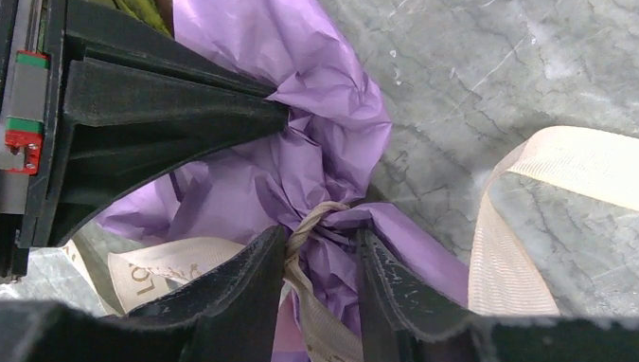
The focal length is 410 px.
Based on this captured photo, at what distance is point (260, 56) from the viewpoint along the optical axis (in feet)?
0.538

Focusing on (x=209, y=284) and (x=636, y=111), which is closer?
(x=209, y=284)

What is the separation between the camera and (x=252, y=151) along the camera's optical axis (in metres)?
0.171

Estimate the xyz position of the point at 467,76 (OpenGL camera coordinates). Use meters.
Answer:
(0.056, 0.040, -0.153)

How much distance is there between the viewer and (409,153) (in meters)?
0.167

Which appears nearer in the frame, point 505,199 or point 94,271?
point 505,199

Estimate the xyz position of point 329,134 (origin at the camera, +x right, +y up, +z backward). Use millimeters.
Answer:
(4, 18, -160)

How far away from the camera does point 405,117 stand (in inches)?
6.50

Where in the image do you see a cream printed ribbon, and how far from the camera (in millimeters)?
(297,243), 146 millimeters

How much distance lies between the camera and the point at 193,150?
0.545ft

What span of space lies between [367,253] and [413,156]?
0.066 m

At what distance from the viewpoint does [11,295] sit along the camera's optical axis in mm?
296

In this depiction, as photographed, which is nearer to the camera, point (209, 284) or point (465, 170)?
point (209, 284)

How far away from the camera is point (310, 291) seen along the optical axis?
0.462 feet

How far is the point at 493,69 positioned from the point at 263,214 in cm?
10.2

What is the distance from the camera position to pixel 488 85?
15.1cm

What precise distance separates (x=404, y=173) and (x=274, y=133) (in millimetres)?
56

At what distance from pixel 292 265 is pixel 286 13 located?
8.8 centimetres
